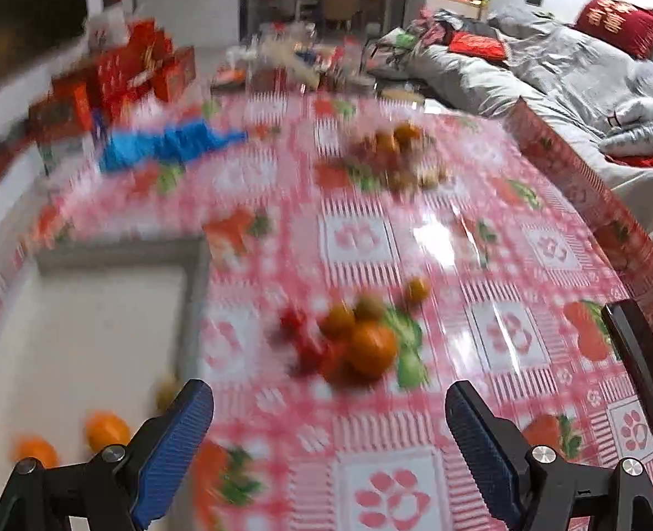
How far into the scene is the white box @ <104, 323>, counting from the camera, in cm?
approx. 25.3 centimetres
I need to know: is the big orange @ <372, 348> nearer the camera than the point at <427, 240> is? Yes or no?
yes
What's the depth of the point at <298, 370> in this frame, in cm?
approx. 24.3 centimetres
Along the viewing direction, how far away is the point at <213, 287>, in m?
approx. 0.294 metres
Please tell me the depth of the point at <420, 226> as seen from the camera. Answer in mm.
approx. 370 millimetres
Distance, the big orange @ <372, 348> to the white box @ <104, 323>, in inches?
approx. 9.0 inches
